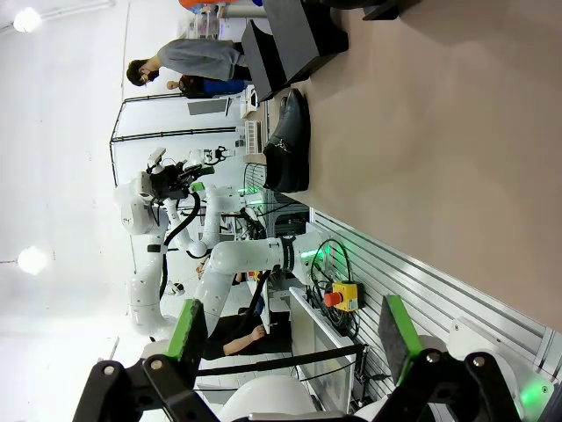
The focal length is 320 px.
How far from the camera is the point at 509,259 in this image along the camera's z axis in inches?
10.05

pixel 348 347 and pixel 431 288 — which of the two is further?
pixel 348 347

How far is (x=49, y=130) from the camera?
13.992 feet

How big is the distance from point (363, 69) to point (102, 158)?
204.78 inches

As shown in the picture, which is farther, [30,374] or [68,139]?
[68,139]

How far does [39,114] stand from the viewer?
13.708 ft

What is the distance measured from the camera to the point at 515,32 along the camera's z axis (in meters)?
0.203

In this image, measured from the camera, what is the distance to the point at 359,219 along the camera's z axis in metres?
0.570

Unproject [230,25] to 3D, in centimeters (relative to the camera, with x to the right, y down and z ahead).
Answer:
(-86.2, -319.6, 458.8)

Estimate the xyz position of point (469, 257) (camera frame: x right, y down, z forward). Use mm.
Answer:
(210, 44, 313)

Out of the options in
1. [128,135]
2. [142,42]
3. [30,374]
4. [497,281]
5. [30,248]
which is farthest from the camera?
[142,42]

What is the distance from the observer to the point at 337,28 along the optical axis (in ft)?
1.722

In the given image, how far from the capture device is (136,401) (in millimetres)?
92

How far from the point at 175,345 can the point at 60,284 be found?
5873mm

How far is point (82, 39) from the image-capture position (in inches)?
169.23

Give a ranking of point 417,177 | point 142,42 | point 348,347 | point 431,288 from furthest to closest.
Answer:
point 142,42 > point 348,347 > point 431,288 > point 417,177

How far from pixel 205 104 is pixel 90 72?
3752 millimetres

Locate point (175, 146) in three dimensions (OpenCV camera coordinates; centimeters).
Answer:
(-145.5, -97.0, 408.5)

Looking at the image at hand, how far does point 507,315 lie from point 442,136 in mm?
288

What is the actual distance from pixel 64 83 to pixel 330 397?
5965mm

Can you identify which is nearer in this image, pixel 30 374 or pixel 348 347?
pixel 348 347

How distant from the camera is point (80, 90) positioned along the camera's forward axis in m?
4.388

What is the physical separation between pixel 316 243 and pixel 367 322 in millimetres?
359
